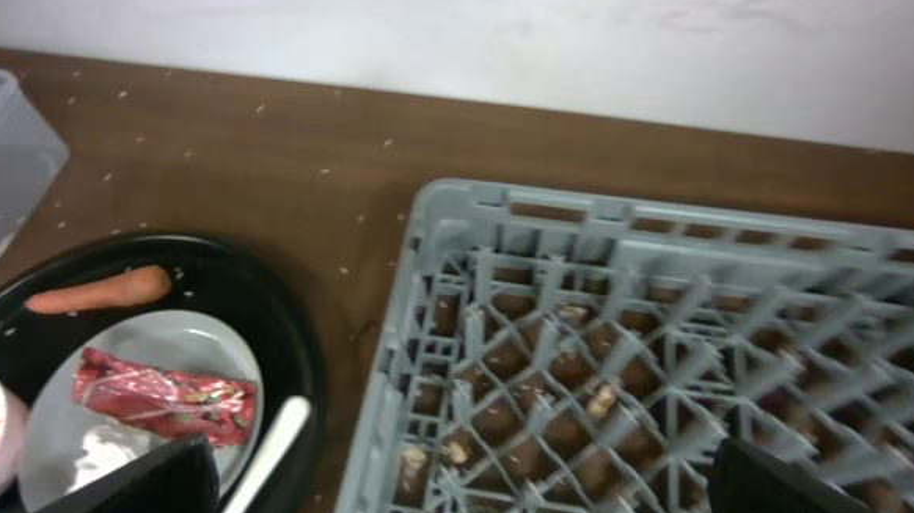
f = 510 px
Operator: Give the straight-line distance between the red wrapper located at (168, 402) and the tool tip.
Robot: 15.0 in
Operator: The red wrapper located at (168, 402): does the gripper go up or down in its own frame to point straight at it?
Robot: down
